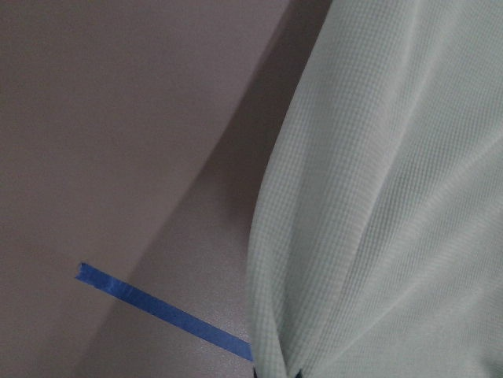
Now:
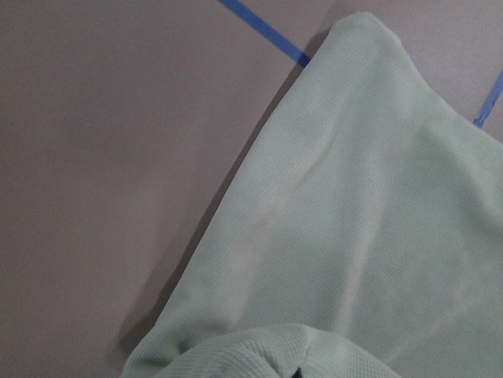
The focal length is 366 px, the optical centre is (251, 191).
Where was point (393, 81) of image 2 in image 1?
out of view
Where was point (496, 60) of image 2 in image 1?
out of view
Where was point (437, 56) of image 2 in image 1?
out of view
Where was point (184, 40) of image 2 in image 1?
out of view
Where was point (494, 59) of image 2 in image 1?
out of view
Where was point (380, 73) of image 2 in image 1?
out of view
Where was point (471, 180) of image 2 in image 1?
out of view
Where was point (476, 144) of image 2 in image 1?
out of view
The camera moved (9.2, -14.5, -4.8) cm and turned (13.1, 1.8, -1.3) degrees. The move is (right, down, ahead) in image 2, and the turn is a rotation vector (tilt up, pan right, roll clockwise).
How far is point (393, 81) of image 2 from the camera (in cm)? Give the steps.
Same point in image 1: out of view, so can't triangulate
Depth ≈ 30.2 cm
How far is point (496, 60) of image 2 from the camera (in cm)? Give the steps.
Same point in image 1: out of view, so can't triangulate
Depth ≈ 32.7 cm
